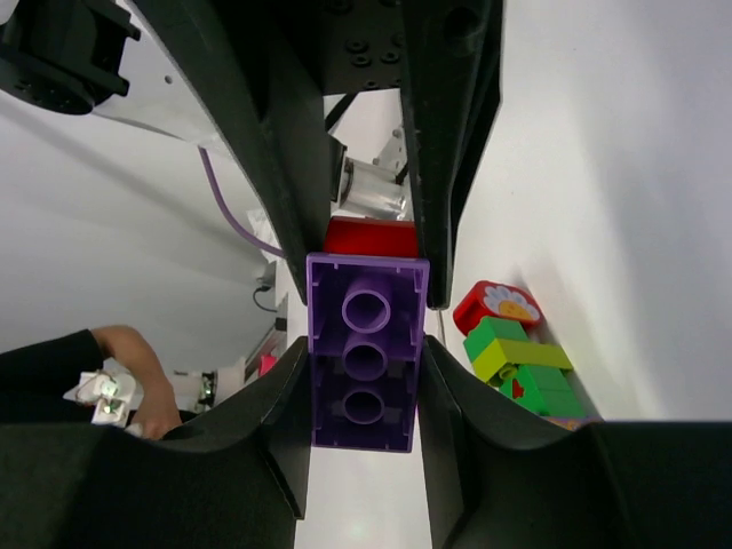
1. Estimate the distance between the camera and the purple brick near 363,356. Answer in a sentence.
In this image, the depth of the purple brick near 363,356 is roughly 13.1 centimeters.
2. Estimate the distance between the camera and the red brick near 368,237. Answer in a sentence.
In this image, the depth of the red brick near 368,237 is roughly 13.8 centimeters.
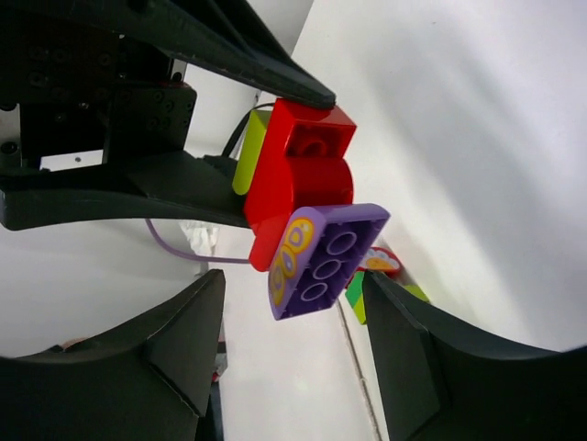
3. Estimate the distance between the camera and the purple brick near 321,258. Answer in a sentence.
In this image, the depth of the purple brick near 321,258 is roughly 14.9 centimeters.
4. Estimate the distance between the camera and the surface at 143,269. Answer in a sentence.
In this image, the depth of the surface at 143,269 is roughly 133.9 centimeters.
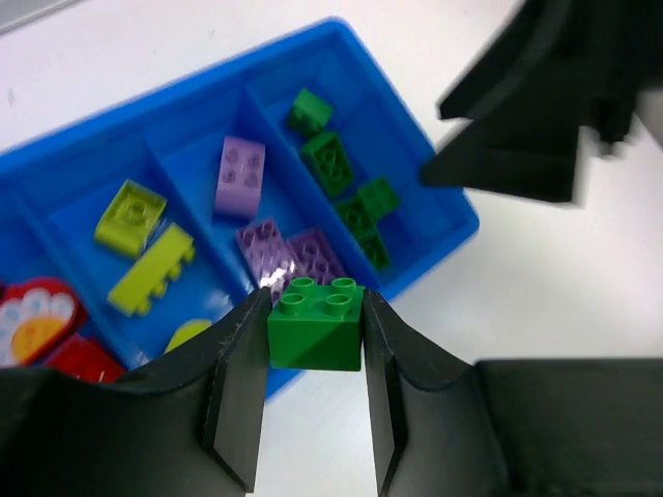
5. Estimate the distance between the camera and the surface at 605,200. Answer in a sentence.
In this image, the depth of the surface at 605,200 is roughly 47.8 centimeters.
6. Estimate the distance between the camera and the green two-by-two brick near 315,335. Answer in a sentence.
In this image, the depth of the green two-by-two brick near 315,335 is roughly 13.4 centimeters.
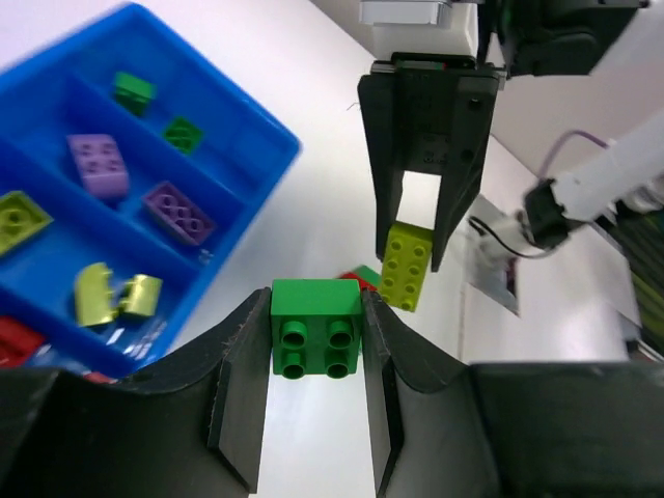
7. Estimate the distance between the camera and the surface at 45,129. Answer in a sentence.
In this image, the depth of the surface at 45,129 is roughly 34.9 centimeters.
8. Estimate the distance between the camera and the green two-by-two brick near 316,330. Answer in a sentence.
In this image, the depth of the green two-by-two brick near 316,330 is roughly 13.4 centimeters.
